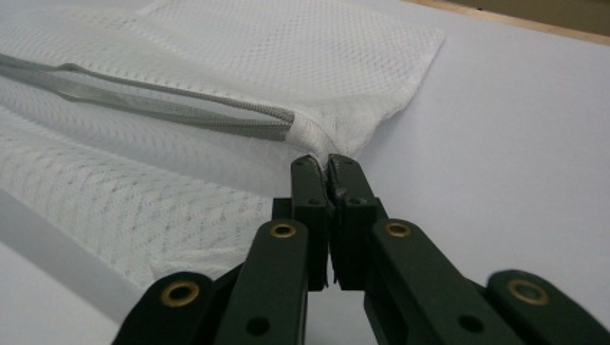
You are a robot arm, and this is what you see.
quick q: the zipper at (180, 104) under 10 centimetres from the cam? Answer yes or no. no
Tell me how far into the scene the spot at (125, 260) sits, measured from the camera. No need to be exact. Reply in plain English. Around 13 centimetres.
depth from camera for the spot at (62, 243)
No need to be exact. Reply in plain English. Maybe 15 centimetres.
distance from the zipper at (180, 104) to the spot at (292, 306)? No need to be exact. Reply in plain English. Straight line: 17 centimetres.
Can you tell me which is farther away, the spot at (292, 306) or the spot at (537, 86)? Reply in plain English. The farther one is the spot at (537, 86).
